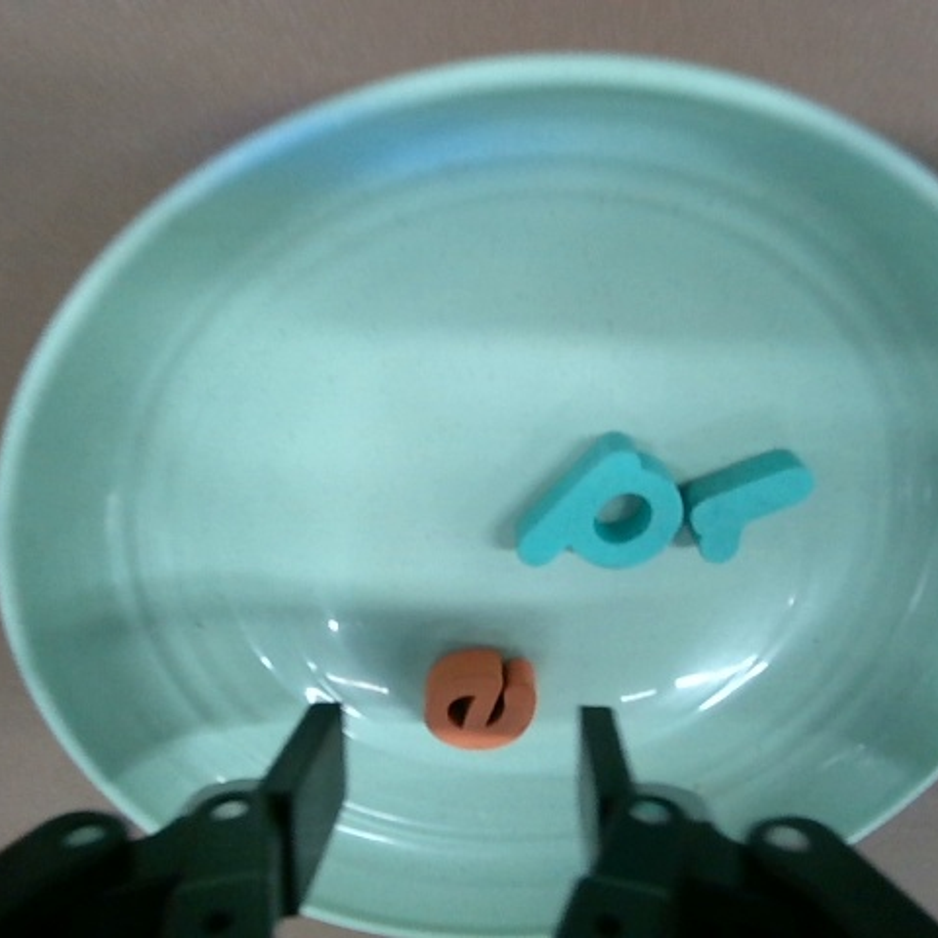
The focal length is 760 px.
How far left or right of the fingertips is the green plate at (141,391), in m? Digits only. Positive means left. 0.054
